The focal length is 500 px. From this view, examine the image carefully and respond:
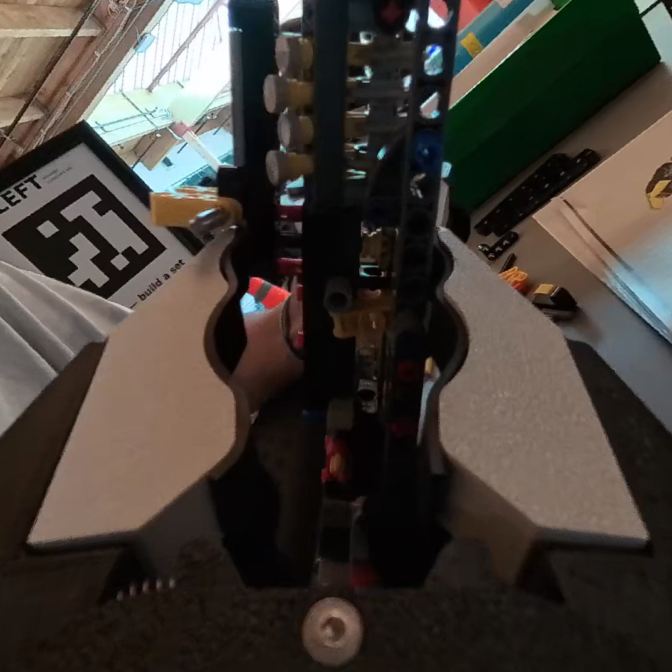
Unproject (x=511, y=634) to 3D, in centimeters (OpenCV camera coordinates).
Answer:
(1.7, 2.8, 5.3)

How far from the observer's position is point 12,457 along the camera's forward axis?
0.075 metres

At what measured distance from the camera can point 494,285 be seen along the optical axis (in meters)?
0.106

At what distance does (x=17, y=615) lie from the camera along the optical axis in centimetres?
5.9

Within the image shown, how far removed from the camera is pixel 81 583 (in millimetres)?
61

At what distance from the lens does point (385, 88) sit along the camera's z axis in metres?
0.103

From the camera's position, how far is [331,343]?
0.134 meters

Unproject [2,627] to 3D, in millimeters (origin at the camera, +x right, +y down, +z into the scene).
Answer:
(-35, 30, 58)

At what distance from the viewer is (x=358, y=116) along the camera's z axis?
0.108 meters

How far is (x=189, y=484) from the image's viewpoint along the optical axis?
2.76 inches

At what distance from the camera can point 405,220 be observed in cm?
10.8

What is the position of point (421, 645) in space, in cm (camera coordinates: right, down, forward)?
(0.8, 2.9, 5.2)
